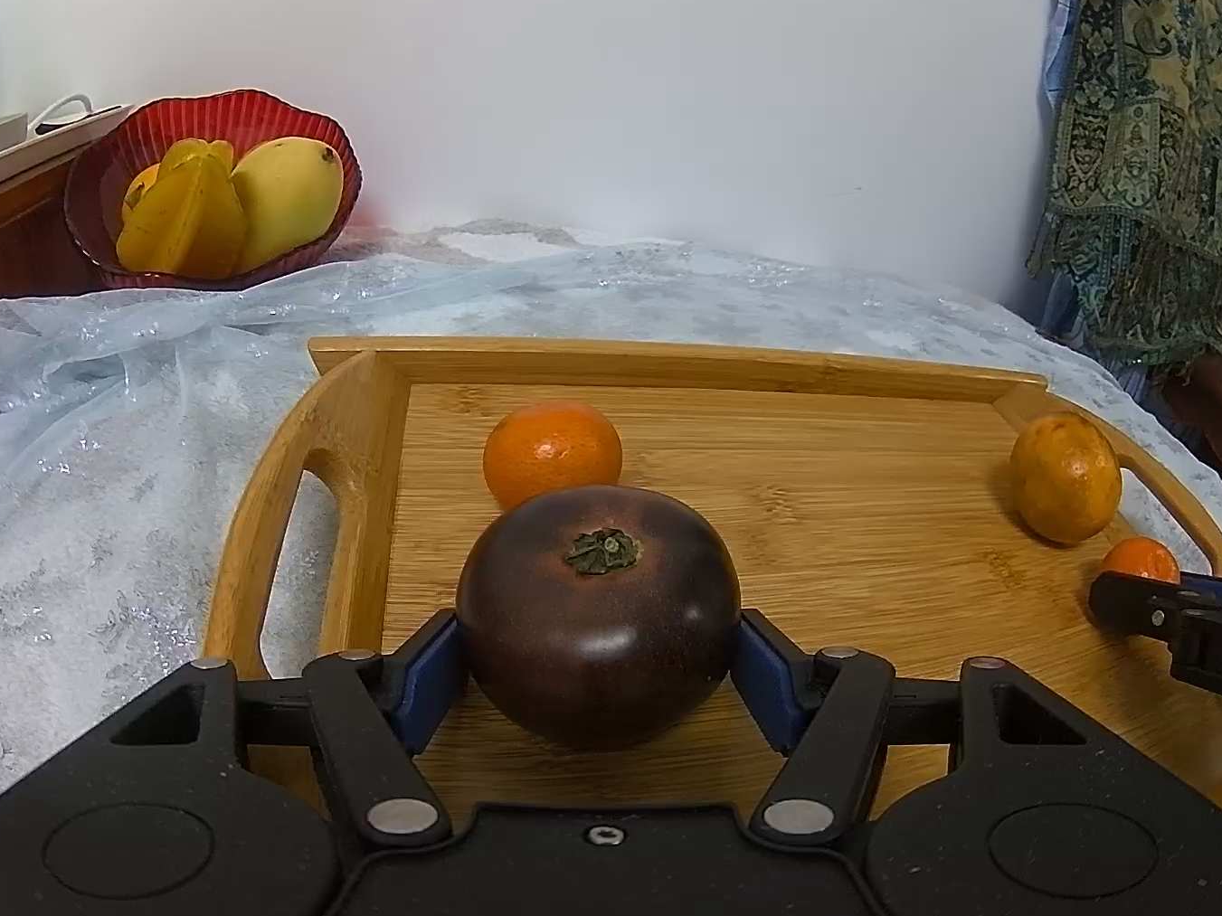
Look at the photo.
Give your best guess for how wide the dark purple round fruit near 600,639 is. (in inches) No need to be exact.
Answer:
2
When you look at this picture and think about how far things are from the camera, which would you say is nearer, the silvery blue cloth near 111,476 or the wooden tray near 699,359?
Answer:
silvery blue cloth
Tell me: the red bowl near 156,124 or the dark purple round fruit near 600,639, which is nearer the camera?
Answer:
dark purple round fruit
